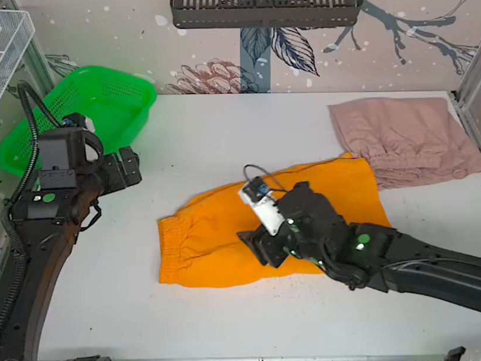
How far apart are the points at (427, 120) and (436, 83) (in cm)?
15.7
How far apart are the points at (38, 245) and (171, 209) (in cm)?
48.9
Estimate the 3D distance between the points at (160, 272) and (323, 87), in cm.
69.3
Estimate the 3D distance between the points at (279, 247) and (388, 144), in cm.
53.0
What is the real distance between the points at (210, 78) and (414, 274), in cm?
82.8
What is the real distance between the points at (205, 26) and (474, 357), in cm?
76.0
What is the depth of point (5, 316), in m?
0.435
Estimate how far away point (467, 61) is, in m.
1.181
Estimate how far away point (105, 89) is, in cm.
119.4
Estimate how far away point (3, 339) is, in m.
0.419
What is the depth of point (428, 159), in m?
1.043
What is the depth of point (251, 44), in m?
1.145
